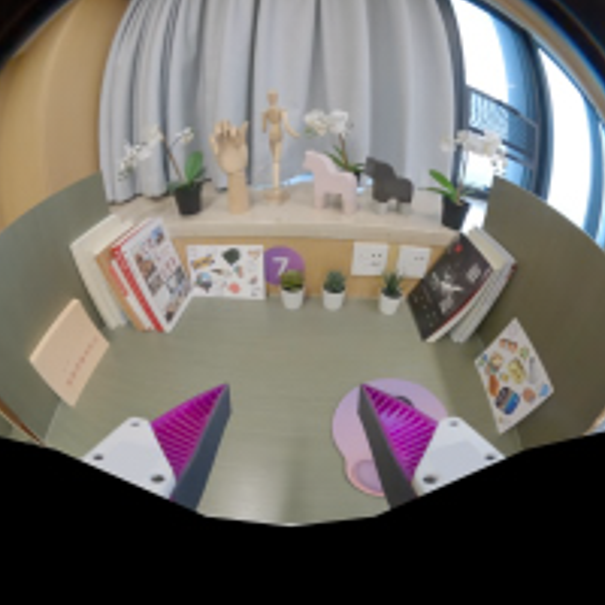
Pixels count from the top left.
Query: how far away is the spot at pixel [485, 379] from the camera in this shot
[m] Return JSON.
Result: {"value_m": 0.478}
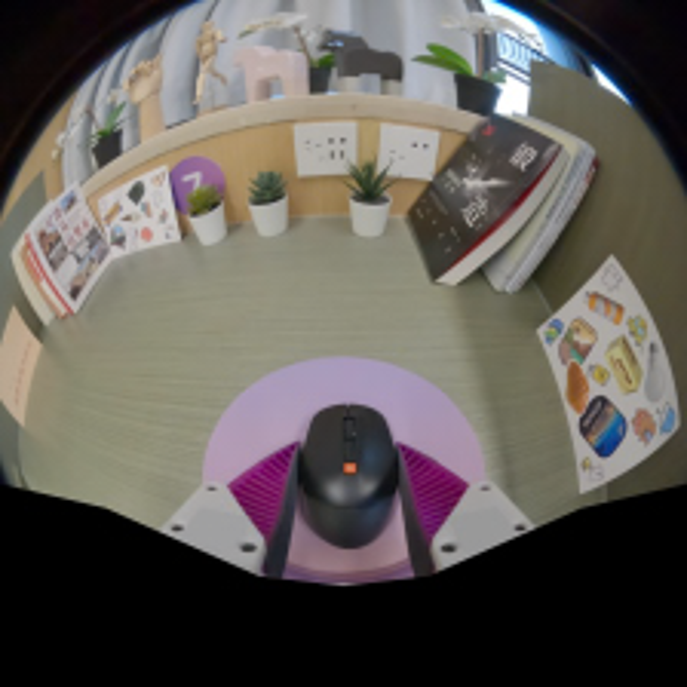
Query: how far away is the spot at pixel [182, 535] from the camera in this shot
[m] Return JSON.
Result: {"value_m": 0.057}
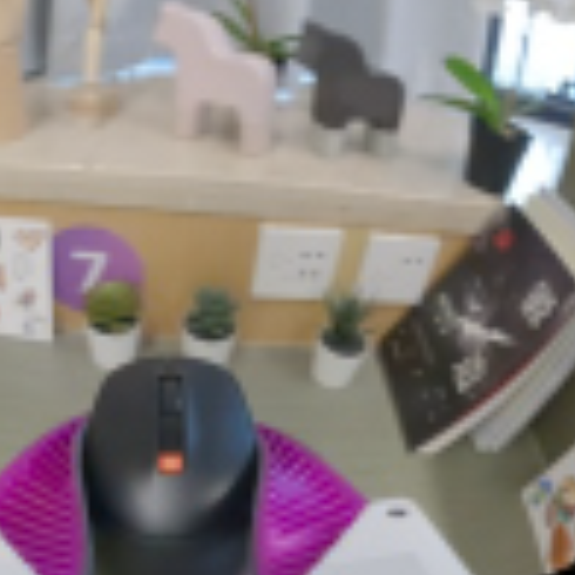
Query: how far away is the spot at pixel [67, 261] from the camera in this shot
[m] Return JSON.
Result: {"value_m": 0.523}
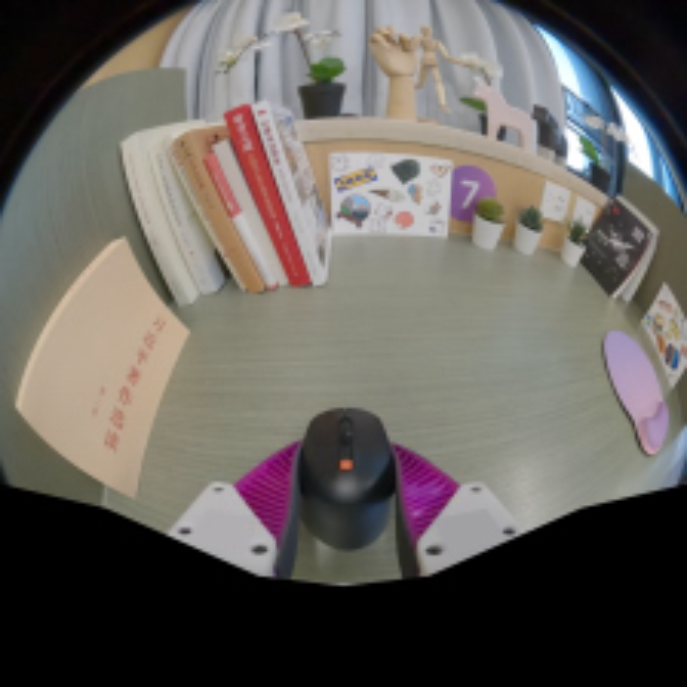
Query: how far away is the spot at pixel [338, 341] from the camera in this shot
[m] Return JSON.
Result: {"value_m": 0.280}
